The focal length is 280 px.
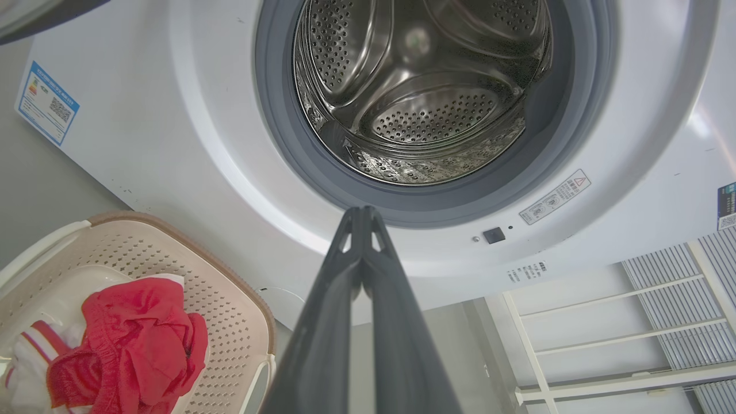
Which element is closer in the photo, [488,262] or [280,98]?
[280,98]

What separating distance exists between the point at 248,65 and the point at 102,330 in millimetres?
321

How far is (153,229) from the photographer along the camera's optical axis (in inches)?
14.46

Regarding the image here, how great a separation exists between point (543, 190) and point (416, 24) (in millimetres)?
438

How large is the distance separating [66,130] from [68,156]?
3.11 inches

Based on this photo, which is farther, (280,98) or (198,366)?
(198,366)

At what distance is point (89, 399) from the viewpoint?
277 millimetres

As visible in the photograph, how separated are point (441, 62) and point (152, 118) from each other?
0.543 metres

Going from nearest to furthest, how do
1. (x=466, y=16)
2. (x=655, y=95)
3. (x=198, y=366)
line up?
1. (x=655, y=95)
2. (x=198, y=366)
3. (x=466, y=16)

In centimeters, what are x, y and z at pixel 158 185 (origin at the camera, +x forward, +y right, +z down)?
(40.3, -29.7, -2.0)

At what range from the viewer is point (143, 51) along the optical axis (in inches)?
11.29

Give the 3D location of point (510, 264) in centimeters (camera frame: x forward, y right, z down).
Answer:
(38.0, 19.2, 8.8)

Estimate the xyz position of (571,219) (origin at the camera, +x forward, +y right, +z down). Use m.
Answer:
(0.337, 0.245, 0.025)

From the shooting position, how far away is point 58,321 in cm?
34.6

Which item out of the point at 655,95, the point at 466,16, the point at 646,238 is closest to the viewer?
the point at 655,95

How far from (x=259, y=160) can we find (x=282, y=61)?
131mm

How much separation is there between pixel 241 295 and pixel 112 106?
11.77 inches

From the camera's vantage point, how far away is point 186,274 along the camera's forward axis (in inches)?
16.46

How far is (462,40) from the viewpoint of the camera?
22.81 inches

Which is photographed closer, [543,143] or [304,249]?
[543,143]

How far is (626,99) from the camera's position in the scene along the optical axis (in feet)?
0.841

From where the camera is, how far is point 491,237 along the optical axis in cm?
38.3

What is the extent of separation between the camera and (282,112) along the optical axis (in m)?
0.327
